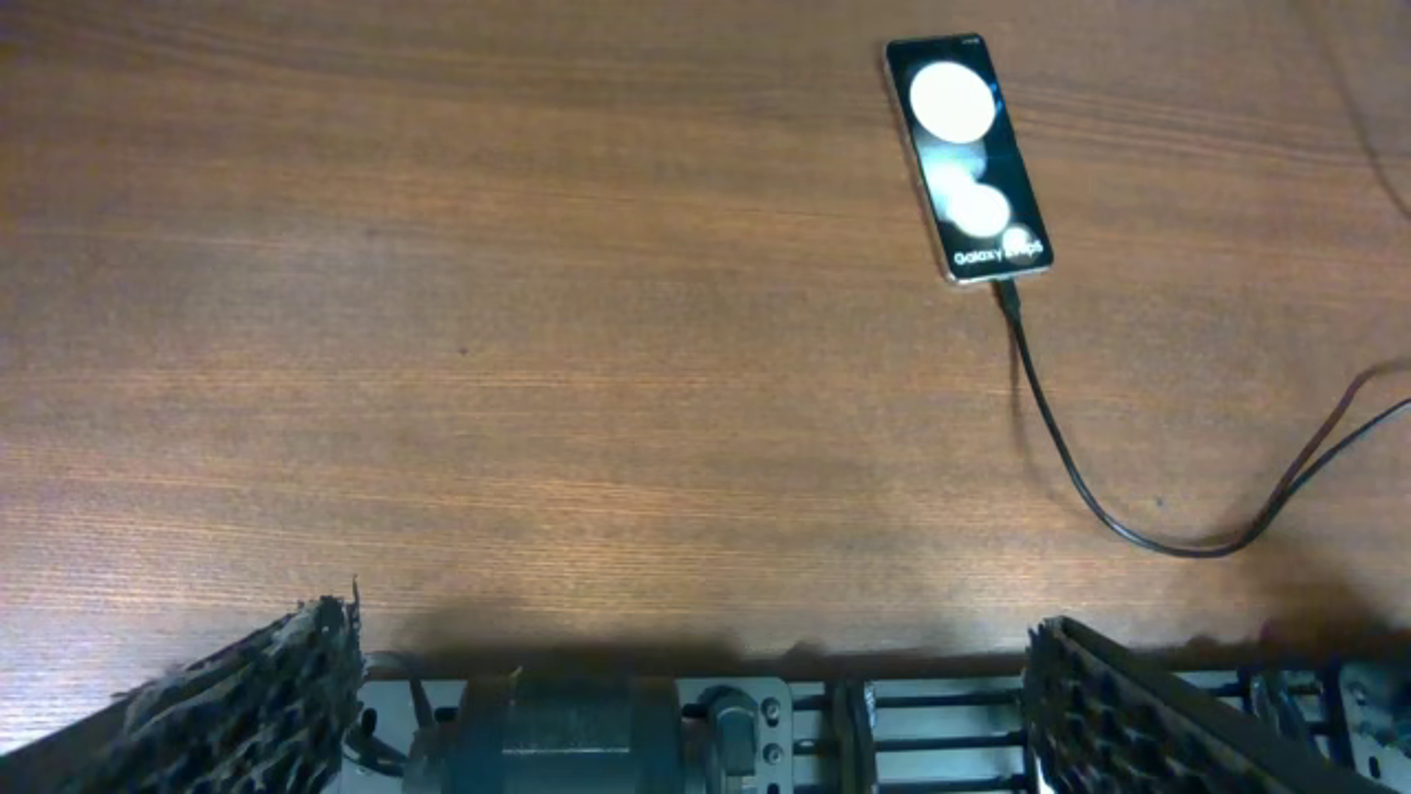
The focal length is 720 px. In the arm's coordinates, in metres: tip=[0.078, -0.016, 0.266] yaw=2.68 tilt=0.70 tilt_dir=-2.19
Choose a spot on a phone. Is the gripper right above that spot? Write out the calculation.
Phone: at (957, 131)
Where the gripper would land: (630, 589)
Gap right in the picture ≈ 0.194 m
Gap up in the picture ≈ 0.277 m
Picture right, in the arm's axes = (cos(yaw), sin(yaw)) = (cos(2.68), sin(2.68)) = (-0.895, 0.445)
Picture up, in the arm's axes = (-sin(yaw), cos(yaw)) = (-0.445, -0.895)
Move = gap right × picture right + gap up × picture up = 0.194 × (-0.895, 0.445) + 0.277 × (-0.445, -0.895) = (-0.297, -0.162) m
New position = tip + move = (0.078, -0.016) + (-0.297, -0.162) = (-0.219, -0.178) m
Length of the move = √((-0.297)² + (-0.162)²) = 0.338 m
Lined up (within 0.02 m)? 0.338 ≥ 0.02, so no
